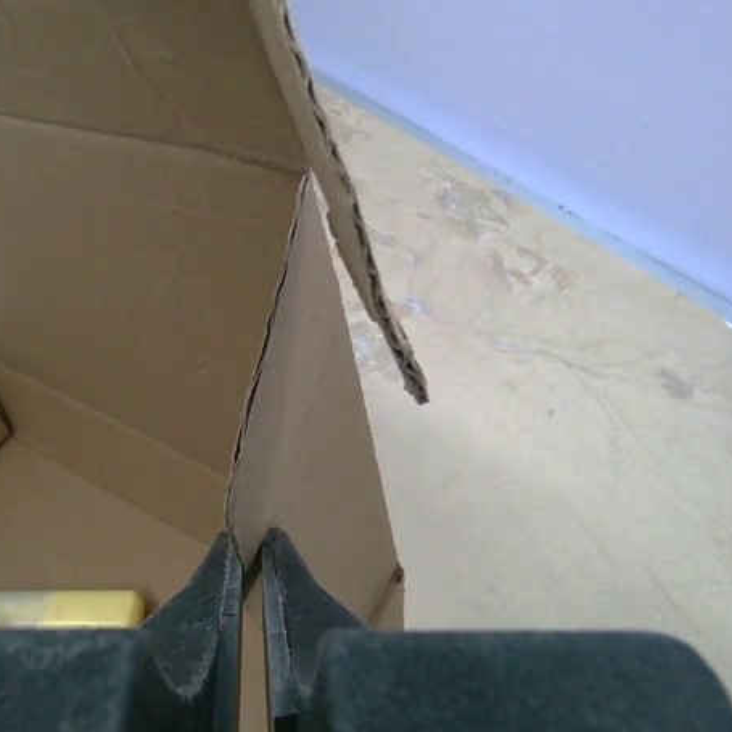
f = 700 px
Q1. If you push the yellow highlighter at pixel 61,607 sideways from its right side, as seen from the camera, does it move away from the gripper or toward the gripper?
A1. Away from the gripper

Q2. In a horizontally flipped, selfie-style version of this photo, is the box at pixel 20,164 on the left or right?
A2. Right

Q3. If the goal is to get the yellow highlighter at pixel 61,607 farther from the photo's vertical midline, should I tap its left or right side?
A3. Right

Q4. For a grab at the centre of this view, which way should the robot correct to get the box at pixel 20,164, left or right?
A4. Left

